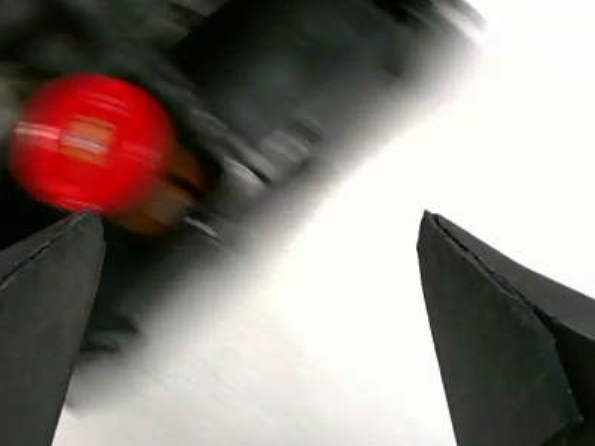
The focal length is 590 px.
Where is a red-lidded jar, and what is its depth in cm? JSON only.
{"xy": [95, 146], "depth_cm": 26.5}
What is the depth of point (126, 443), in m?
0.363
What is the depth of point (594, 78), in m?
0.389
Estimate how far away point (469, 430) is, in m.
0.110
